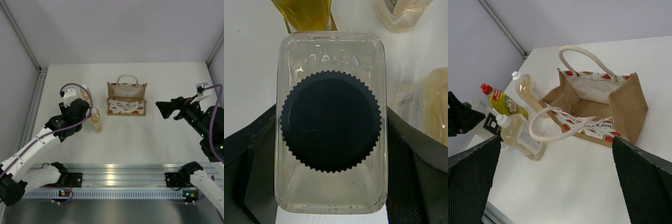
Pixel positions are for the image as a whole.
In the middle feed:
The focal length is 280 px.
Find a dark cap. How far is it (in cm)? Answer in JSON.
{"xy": [330, 130], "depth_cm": 9.8}
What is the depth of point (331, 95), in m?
0.099
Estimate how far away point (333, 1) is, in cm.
35.4
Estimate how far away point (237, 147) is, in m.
0.088
